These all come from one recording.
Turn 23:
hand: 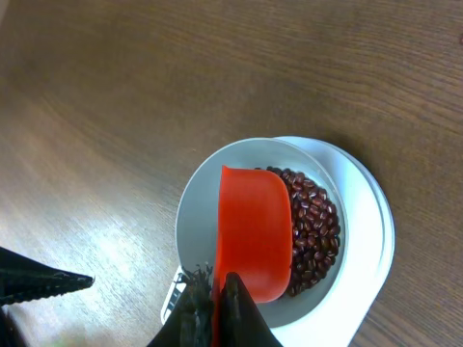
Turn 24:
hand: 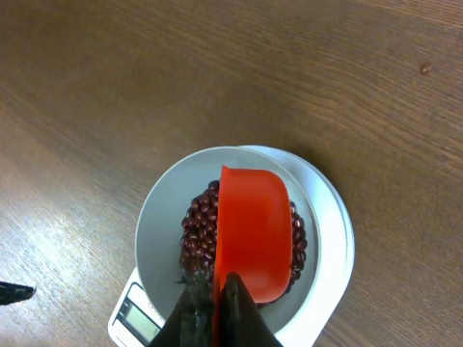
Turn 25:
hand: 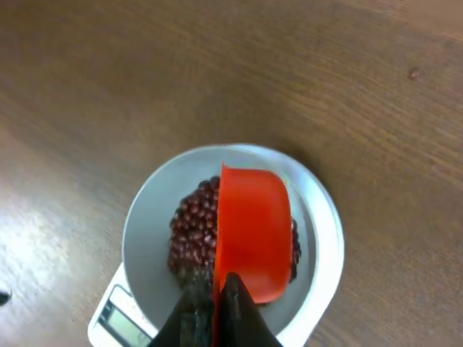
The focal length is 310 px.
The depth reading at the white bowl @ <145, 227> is 0.211 m.
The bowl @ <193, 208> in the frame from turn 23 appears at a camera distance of 0.236 m.
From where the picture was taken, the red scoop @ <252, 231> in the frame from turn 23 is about 0.109 m away.
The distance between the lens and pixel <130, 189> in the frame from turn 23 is 0.380 m.
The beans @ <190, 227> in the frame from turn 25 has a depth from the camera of 0.224 m.
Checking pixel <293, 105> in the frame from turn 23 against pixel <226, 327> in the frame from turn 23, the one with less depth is pixel <226, 327> in the frame from turn 23.
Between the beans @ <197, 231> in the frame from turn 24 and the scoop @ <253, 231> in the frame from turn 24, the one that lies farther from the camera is the beans.
